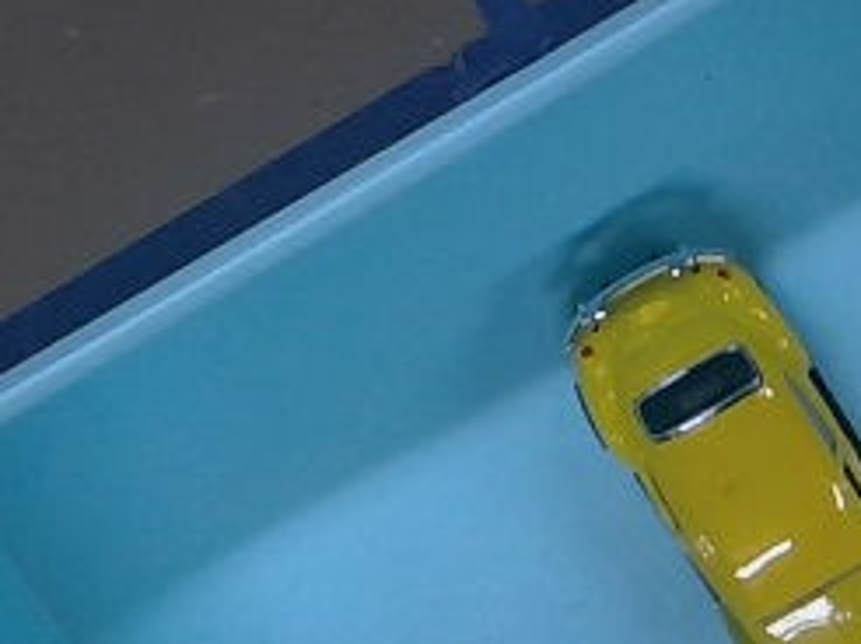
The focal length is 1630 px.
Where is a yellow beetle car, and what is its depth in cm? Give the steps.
Location: (701, 386)
Edges: (678, 534), (849, 423)
Span in pixels = sqrt((849 - 678)^2 + (534 - 423)^2) = 204 px
True span: about 4.2 cm
Distance from the camera = focal length * true span / span in pixels = 1630 * 4.2 / 204 = 33.6 cm
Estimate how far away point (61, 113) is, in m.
0.357
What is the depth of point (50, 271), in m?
0.364
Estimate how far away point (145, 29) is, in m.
0.352
